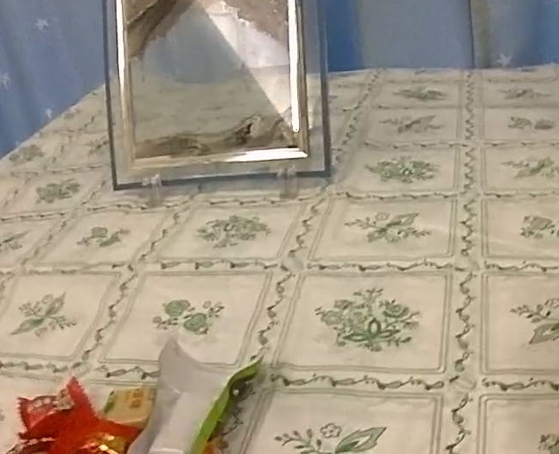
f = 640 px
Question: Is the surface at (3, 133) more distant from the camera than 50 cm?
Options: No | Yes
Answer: Yes

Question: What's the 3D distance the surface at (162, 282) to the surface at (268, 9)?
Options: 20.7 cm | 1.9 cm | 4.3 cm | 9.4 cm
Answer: 20.7 cm

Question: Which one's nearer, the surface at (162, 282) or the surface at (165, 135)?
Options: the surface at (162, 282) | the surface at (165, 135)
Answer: the surface at (162, 282)

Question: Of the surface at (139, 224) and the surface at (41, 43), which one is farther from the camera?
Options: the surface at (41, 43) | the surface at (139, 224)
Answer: the surface at (41, 43)

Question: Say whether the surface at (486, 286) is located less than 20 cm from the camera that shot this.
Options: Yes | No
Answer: No

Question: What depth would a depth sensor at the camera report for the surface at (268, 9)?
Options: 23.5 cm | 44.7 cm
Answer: 44.7 cm

